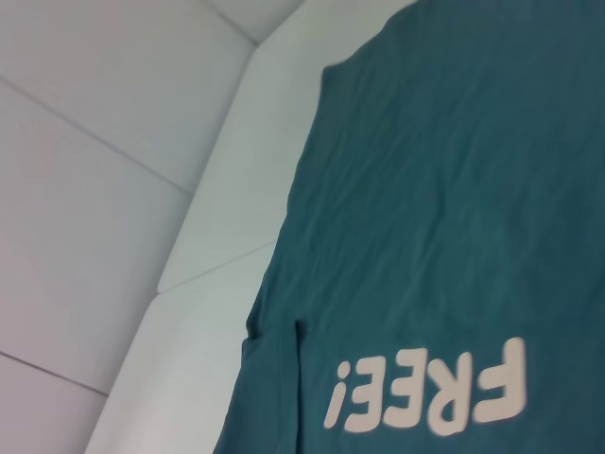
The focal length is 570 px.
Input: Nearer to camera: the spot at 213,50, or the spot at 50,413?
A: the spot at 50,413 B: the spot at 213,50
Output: A
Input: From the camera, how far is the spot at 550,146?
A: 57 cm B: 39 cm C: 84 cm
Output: B
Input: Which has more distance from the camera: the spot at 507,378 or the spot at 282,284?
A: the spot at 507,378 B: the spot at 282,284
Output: B
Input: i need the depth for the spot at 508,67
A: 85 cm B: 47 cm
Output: B
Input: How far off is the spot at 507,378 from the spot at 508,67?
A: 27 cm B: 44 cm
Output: A
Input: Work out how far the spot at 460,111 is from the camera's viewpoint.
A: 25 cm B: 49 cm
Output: B
